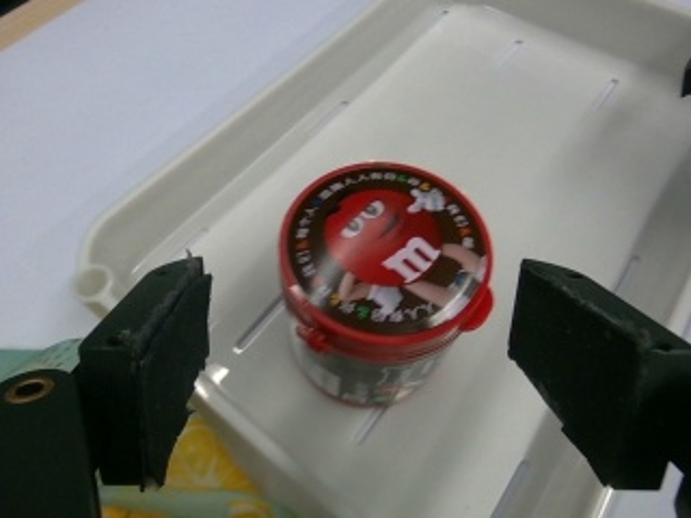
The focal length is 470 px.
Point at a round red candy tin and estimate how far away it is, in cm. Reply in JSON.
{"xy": [385, 244], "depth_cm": 13.7}
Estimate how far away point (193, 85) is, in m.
0.295
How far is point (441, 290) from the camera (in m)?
0.131
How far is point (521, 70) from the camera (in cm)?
29.3
